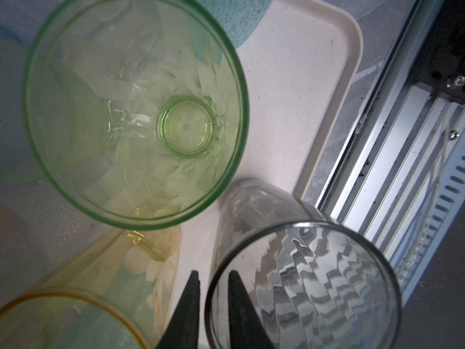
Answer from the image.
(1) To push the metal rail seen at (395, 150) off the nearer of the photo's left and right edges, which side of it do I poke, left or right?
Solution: left
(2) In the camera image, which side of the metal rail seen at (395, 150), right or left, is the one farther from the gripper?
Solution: right
